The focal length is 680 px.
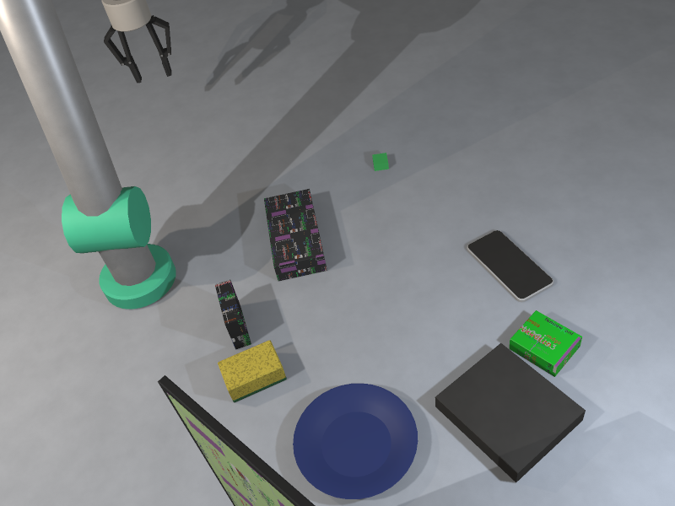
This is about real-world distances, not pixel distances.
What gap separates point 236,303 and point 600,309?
579mm

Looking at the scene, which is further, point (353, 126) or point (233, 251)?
point (353, 126)

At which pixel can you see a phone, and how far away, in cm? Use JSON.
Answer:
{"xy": [510, 266], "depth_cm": 114.6}

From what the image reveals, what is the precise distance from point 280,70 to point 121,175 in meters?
0.477

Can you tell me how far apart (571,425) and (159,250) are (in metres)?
0.761

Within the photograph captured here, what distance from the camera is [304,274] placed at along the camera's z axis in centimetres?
120.0

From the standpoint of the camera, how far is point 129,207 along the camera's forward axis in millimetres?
1082

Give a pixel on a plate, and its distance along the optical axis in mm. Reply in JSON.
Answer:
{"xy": [355, 441], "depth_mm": 972}

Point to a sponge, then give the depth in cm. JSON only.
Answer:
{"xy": [251, 371], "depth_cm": 103.5}

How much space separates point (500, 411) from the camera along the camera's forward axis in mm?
944

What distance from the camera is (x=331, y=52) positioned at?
1.689 meters

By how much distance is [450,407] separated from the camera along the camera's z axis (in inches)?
37.75

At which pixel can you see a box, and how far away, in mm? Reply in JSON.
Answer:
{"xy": [294, 235], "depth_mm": 1216}

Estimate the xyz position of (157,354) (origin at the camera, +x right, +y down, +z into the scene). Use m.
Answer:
(-0.300, 0.170, 1.128)

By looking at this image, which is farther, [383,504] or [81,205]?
[81,205]

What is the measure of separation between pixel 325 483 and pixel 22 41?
72.5 cm

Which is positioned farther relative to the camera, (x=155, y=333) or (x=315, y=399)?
(x=155, y=333)

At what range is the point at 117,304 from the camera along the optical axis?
47.18 inches

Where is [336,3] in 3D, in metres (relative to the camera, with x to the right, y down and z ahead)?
(-0.003, -0.683, 1.854)

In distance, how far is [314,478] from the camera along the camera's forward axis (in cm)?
92.8

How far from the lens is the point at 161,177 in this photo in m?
1.443
